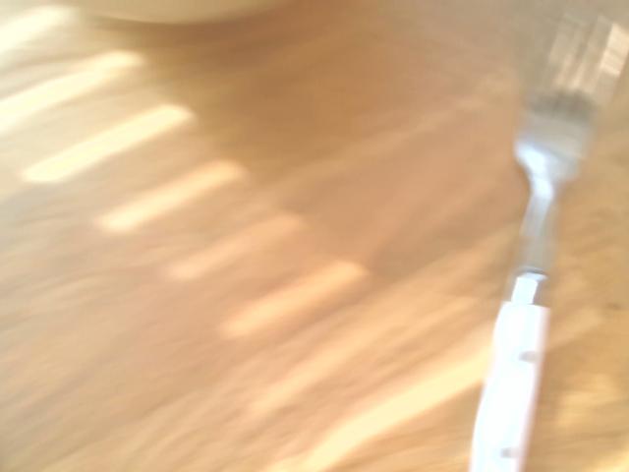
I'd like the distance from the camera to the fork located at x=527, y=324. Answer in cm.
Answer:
about 22.9 centimeters
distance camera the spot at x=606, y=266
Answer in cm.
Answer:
about 23.4 centimeters
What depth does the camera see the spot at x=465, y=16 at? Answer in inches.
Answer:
about 9.5 inches
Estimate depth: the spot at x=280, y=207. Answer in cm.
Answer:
about 22.9 centimeters
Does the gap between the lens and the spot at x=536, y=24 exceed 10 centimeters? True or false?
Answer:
true
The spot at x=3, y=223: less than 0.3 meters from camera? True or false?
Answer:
true
